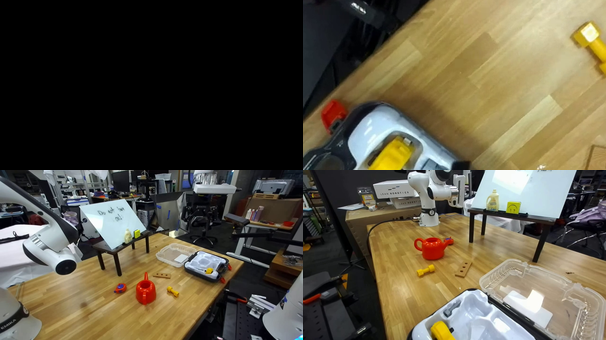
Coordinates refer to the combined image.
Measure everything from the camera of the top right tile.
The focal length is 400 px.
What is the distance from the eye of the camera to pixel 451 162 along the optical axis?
0.445m

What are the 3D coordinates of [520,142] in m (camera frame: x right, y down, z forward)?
(0.081, 0.070, 0.488)

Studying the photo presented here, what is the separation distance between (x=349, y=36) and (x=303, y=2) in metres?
0.058

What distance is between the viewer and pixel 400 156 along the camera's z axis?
432 mm

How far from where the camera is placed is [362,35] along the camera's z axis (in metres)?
0.520

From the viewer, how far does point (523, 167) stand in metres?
0.491

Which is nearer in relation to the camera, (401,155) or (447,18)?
(401,155)

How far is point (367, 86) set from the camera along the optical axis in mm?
491

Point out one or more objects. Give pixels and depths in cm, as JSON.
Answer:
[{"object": "yellow bolt", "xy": [601, 50], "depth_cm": 45.4}, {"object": "tape", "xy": [386, 164], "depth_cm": 42.8}]

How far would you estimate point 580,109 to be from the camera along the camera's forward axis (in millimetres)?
481

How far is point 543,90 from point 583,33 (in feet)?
0.269

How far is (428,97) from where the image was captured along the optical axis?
48.8cm

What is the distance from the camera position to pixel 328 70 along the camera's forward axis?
49.8 centimetres

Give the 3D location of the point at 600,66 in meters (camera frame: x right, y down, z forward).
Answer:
(0.170, -0.023, 0.460)

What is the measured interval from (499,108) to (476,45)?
0.080 metres

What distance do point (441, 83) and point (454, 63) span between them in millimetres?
28

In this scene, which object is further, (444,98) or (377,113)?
(444,98)
